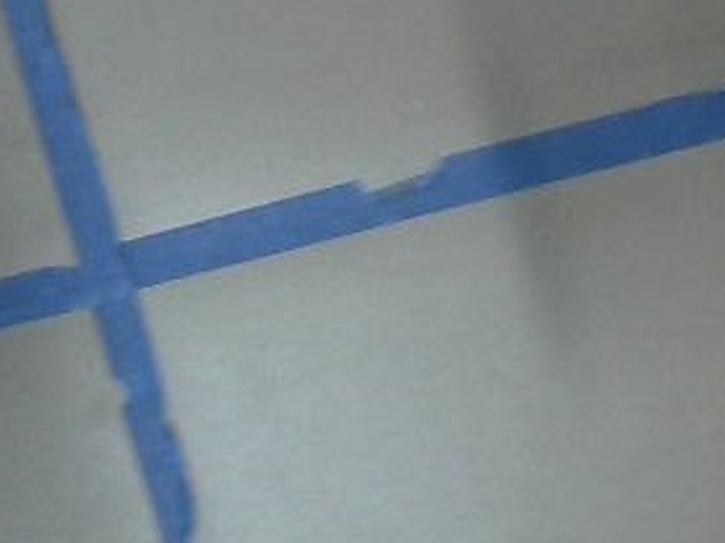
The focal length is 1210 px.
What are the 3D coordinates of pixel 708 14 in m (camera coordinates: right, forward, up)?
(0.063, 0.218, 0.047)

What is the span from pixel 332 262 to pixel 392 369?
2.4 cm

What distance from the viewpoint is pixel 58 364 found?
0.826ft

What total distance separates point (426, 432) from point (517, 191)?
0.170 ft

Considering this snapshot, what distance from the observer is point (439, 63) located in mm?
228

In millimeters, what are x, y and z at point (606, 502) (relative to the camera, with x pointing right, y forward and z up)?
(49, 240, -46)

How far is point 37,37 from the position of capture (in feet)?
0.785

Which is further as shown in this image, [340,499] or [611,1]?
[340,499]

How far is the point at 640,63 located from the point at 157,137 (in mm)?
94

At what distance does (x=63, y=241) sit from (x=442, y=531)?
3.77 inches

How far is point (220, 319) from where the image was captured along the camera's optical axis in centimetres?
24.5

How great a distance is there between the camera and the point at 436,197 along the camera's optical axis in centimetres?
23.3

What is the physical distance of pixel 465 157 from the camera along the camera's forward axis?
9.08 inches

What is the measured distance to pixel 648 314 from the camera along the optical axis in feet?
0.757

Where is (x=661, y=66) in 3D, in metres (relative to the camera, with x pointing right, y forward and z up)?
(0.055, 0.221, 0.038)

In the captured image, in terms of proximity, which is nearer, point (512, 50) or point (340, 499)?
point (512, 50)

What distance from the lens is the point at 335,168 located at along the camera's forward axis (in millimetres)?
235

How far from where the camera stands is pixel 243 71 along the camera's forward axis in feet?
0.768

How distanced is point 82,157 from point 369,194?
5.7 centimetres
